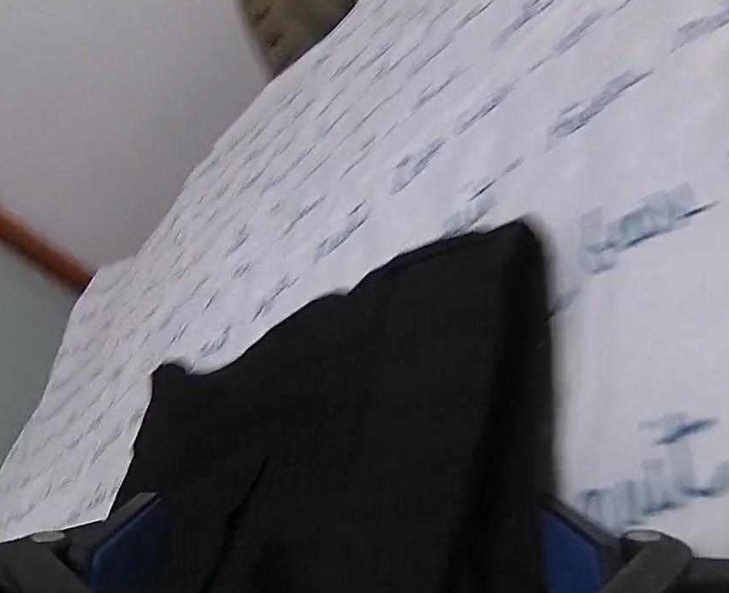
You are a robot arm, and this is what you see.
Depth to the surface at <713, 75>, please. Use cm.
16.1 cm
Would you say the surface at <321, 102> sits under 100 cm away from the camera? Write 1 for yes and 0 for no.
1
Measure the straight-line distance from the surface at <616, 163> to the surface at <403, 441>. Use cm.
10.3 cm
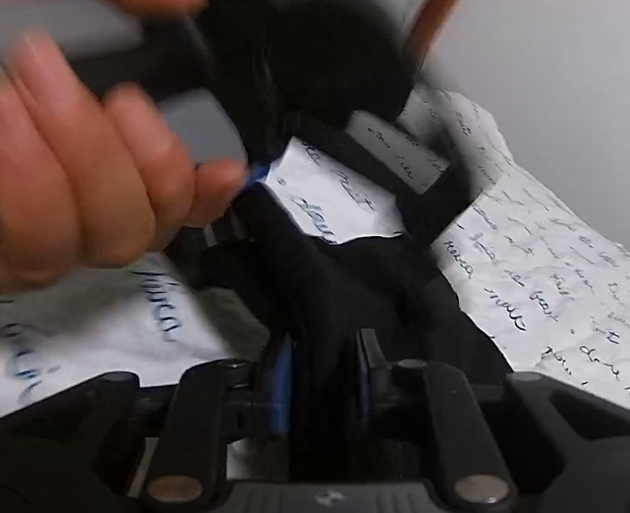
Depth to the surface at <528, 86>, please. Use cm.
111.3 cm
Would you say the surface at <146, 236> sits under 8 cm away from the camera? Write 1 for yes and 0 for no.
0
Measure the straight-line distance from the surface at <574, 66> to the surface at <146, 236>. Use cm.
119.4 cm
